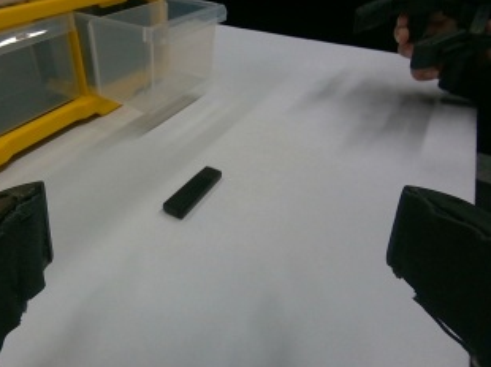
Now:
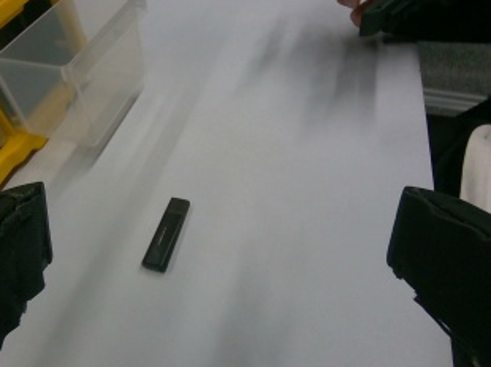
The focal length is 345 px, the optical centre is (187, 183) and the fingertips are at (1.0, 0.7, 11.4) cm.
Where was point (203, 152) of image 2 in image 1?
[245, 144]
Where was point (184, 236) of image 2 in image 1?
[209, 197]
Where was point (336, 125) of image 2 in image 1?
[379, 150]
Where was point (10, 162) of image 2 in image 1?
[75, 113]
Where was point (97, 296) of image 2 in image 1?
[114, 222]
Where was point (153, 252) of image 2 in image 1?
[176, 198]
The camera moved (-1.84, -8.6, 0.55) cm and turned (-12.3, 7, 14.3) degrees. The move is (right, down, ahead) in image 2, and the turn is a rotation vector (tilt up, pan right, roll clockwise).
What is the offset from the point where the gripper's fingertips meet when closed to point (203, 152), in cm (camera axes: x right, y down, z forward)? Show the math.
Match in image 1: (245, 144)
Lens distortion: small
Corrected for the turn = (245, 144) rotated by (12.3, -7, -14.3) degrees = (183, 59)
Parallax in y = 59 - 152 = -93 px
Pixels from centre = 59 - 183 = -124 px
Depth = (focal length · move down - pixels from centre · move ahead) / parallax = (345 · (-8.6) - (-124) · 0.55) / (-93) = (-2967 - (-68.2)) / (-93) = -2898.8 / (-93) = 31.2 cm
Right of the camera = (x - centre x) · depth / focal length = (203 - 187) · 31.2 / 345 = 1.4 cm
Down from the camera = (y - centre y) · depth / focal length = (152 - 183) · 31.2 / 345 = -2.8 cm
From the fingertips = (right, down, depth) - fingertips = (1.4, -2.8, 31.2) - (1.0, 0.7, 11.4) = (0.4, -3.5, 19.8) cm
Would the fingertips close on that exact spot? no
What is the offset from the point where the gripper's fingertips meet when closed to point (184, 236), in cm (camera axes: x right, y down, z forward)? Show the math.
Match in image 1: (209, 197)
Lens distortion: small
Corrected for the turn = (209, 197) rotated by (12.3, -7, -14.3) degrees = (161, 122)
Parallax in y = 122 - 236 = -114 px
Pixels from centre = 122 - 183 = -61 px
Depth = (focal length · move down - pixels from centre · move ahead) / parallax = (345 · (-8.6) - (-61) · 0.55) / (-114) = (-2967 - (-33.55)) / (-114) = -2933.45 / (-114) = 25.7 cm
Right of the camera = (x - centre x) · depth / focal length = (184 - 187) · 25.7 / 345 = -0.2 cm
Down from the camera = (y - centre y) · depth / focal length = (236 - 183) · 25.7 / 345 = 3.9 cm
From the fingertips = (right, down, depth) - fingertips = (-0.2, 3.9, 25.7) - (1.0, 0.7, 11.4) = (-1.2, 3.2, 14.3) cm
Would the fingertips close on that exact spot? no
